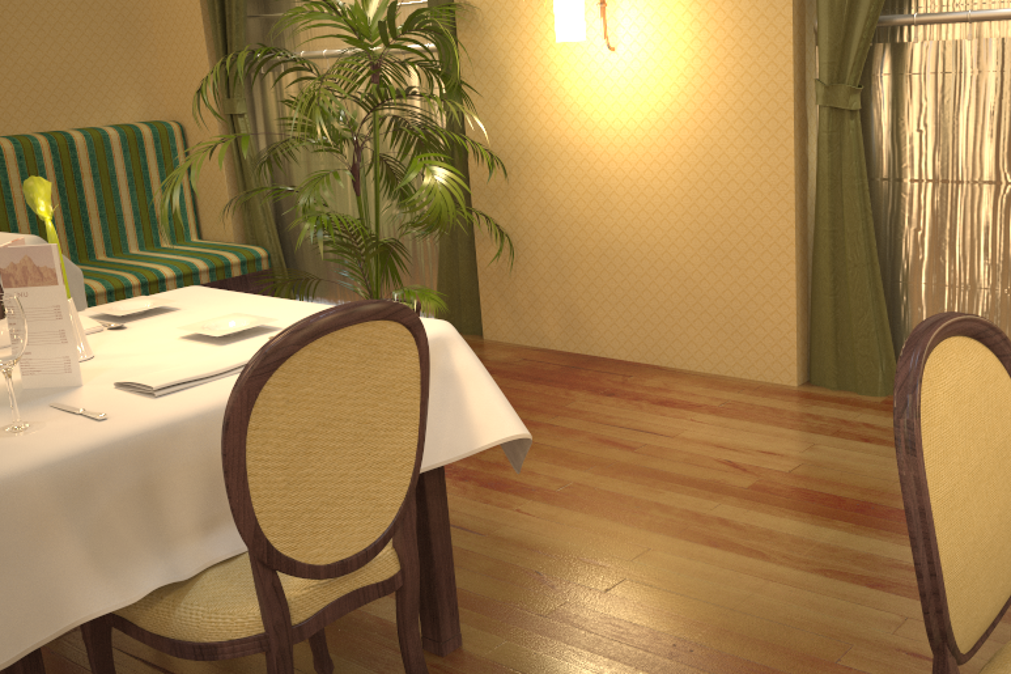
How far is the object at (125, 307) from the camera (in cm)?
281.5
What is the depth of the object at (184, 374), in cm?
224.5
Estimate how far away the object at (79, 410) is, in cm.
204.6
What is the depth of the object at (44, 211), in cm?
240.4
